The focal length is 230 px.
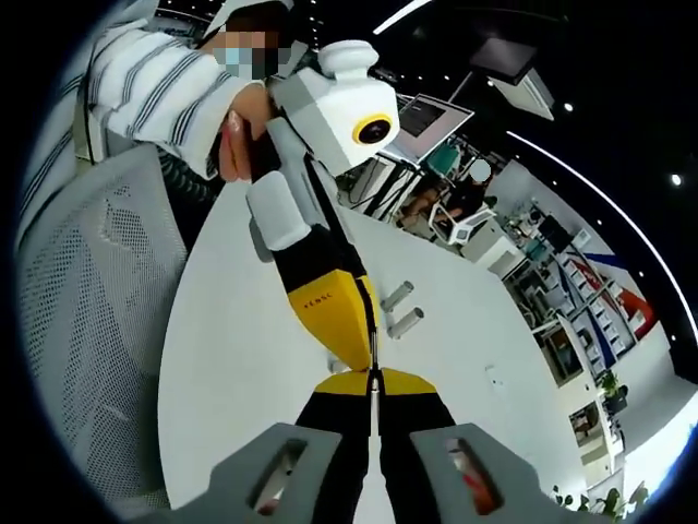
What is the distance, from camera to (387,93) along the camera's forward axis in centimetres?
10.7

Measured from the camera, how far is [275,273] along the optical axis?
1.040 ft

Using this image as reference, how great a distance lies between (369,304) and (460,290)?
22.82 inches

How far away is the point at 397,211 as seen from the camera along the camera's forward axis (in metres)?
2.37

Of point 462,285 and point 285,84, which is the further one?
point 462,285

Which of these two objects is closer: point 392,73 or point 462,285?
point 462,285

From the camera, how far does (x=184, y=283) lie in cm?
22.0

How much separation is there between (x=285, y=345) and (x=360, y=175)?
238.1 cm

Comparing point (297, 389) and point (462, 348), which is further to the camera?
point (462, 348)

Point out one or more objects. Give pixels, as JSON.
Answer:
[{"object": "thin cotter pin", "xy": [373, 352]}]

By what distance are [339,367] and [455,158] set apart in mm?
1853

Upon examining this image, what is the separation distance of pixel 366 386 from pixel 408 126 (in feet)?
2.68

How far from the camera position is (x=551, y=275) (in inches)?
154.04

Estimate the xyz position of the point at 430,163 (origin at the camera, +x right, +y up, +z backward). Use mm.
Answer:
(554, 867, -1732)

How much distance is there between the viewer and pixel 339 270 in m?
0.10

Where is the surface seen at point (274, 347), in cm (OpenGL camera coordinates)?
(-10.3, -9.2, -24.1)

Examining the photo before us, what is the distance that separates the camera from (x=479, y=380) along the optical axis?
39.6 centimetres

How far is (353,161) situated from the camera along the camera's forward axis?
0.15 metres
